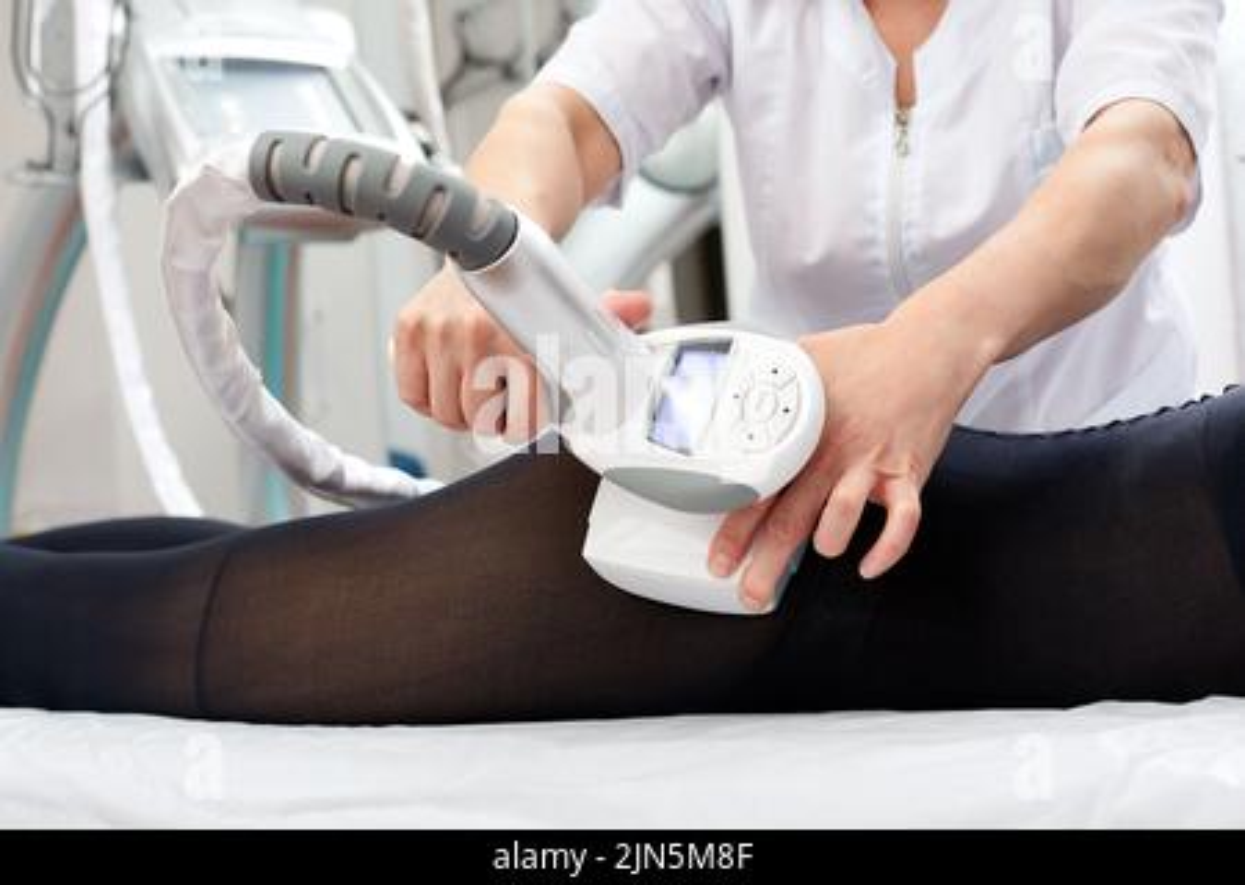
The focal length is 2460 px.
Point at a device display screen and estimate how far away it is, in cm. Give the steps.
Pixel: (258, 98)
Opposite edges: (175, 87), (349, 112)
Size in pixels = √((349 - 175)² + (112 - 87)²) = 176 px
Actual size ≈ 16.4 cm
Depth = focal length × actual size / size in pixels = 2460 × 16.4 / 176 = 229.2 cm
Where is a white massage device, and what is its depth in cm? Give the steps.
Pixel: (601, 371)
Opposite edges: (170, 200), (778, 488)
Size in pixels = √((778 - 170)² + (488 - 200)²) = 673 px
Actual size ≈ 32.6 cm
Depth = focal length × actual size / size in pixels = 2460 × 32.6 / 673 = 119.2 cm
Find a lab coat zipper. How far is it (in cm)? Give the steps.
Pixel: (897, 203)
Opposite edges: (897, 300), (900, 109)
Size in pixels = √((900 - 897)² + (300 - 109)²) = 191 px
Actual size ≈ 12.9 cm
Depth = focal length × actual size / size in pixels = 2460 × 12.9 / 191 = 166.1 cm
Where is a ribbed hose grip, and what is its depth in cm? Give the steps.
Pixel: (383, 194)
Opposite edges: (253, 150), (515, 236)
Size in pixels = √((515 - 253)² + (236 - 150)²) = 276 px
Actual size ≈ 12.4 cm
Depth = focal length × actual size / size in pixels = 2460 × 12.4 / 276 = 110.5 cm
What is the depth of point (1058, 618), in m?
1.213
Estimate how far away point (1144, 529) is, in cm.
120.5
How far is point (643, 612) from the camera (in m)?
1.241
